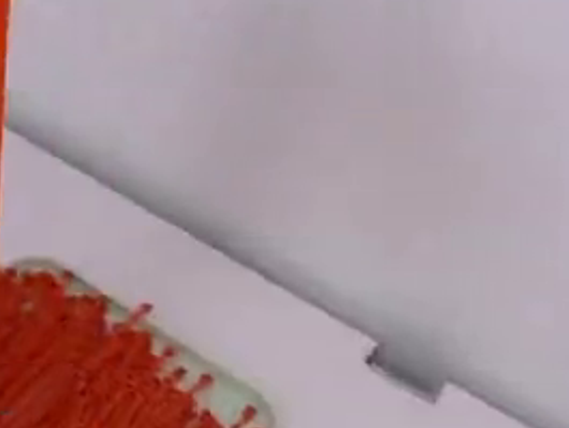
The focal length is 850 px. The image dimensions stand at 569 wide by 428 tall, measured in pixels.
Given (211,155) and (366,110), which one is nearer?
(366,110)

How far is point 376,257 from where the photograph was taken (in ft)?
2.334

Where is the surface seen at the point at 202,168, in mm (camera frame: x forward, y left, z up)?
(771, 74, 42)

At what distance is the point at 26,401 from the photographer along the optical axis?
23.33 inches

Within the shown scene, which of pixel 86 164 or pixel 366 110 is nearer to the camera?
pixel 366 110

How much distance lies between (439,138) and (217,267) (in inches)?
9.42

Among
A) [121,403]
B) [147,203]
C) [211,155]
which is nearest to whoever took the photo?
[121,403]

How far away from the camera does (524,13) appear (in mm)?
555

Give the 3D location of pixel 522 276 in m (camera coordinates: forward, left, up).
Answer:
(0.646, -0.182, -0.047)

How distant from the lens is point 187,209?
805 mm

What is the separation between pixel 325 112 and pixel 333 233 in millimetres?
110

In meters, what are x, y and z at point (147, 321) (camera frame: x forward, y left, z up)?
(0.685, 0.111, -0.086)

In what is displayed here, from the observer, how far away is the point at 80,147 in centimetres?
84.7

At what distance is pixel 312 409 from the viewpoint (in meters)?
0.653

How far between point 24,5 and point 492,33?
0.461 m

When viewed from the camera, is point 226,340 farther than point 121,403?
Yes

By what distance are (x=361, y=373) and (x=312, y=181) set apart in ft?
0.531

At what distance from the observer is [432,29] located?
0.594 m

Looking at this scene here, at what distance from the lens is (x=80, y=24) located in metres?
0.771

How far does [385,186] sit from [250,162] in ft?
0.425

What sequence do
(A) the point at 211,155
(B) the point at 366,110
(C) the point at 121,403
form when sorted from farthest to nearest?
(A) the point at 211,155 → (B) the point at 366,110 → (C) the point at 121,403

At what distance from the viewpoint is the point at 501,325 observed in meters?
0.675

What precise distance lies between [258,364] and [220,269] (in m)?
0.110
